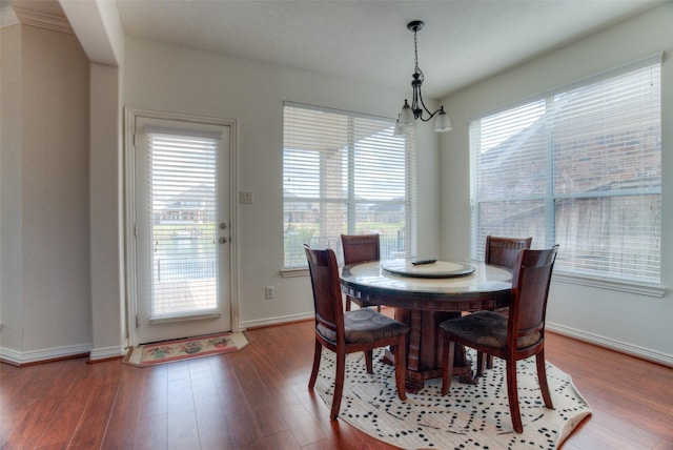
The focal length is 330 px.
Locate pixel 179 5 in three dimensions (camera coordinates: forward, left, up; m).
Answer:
(2.35, 1.11, 1.55)

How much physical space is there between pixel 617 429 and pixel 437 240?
2748mm

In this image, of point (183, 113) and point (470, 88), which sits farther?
point (470, 88)

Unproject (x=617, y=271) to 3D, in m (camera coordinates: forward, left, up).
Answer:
(2.64, -2.24, -0.37)

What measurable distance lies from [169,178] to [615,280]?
148 inches

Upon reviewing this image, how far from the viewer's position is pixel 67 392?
2.02 metres

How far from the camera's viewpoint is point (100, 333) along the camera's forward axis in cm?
248

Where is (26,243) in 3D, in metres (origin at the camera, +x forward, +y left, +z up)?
(2.43, 2.26, -0.13)

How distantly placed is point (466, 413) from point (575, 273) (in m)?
1.87

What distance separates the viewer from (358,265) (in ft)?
8.37

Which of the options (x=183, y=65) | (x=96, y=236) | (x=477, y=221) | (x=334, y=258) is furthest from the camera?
(x=477, y=221)

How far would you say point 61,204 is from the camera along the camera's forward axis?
2.51 metres

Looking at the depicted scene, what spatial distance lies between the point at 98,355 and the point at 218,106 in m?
2.23

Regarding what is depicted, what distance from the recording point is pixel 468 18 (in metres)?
2.51

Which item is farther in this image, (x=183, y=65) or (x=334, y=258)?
(x=183, y=65)

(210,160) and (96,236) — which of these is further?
(210,160)

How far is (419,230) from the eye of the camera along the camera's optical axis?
13.5ft

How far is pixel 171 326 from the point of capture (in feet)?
9.45

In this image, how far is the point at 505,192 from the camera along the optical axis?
138 inches

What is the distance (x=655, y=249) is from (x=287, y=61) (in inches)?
134

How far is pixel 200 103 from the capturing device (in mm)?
2945

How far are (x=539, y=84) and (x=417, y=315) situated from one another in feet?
8.50

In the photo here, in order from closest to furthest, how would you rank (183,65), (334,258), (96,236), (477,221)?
1. (334,258)
2. (96,236)
3. (183,65)
4. (477,221)
